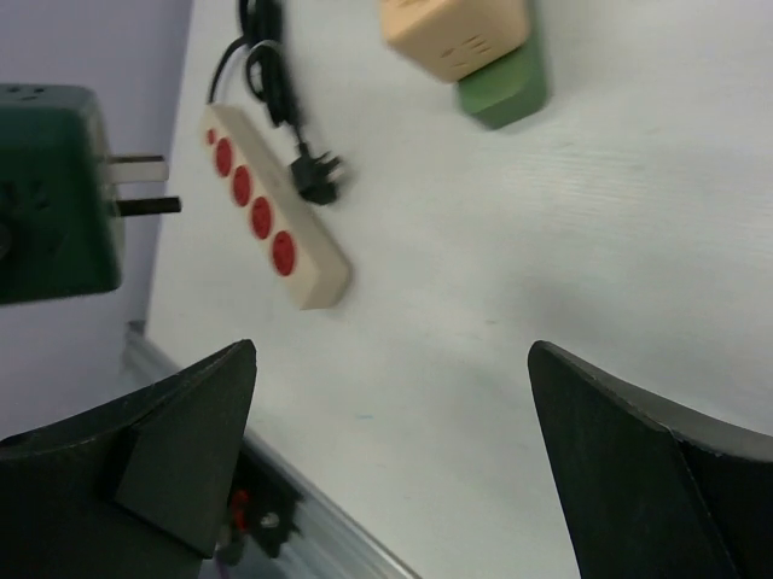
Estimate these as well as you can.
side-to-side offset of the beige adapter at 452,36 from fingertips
1.1 inches right
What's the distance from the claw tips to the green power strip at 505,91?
Approximately 7.1 inches
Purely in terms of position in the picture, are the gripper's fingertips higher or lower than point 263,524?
Higher
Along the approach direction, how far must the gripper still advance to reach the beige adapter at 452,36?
Approximately 6.5 inches
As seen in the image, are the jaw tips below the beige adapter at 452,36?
Yes
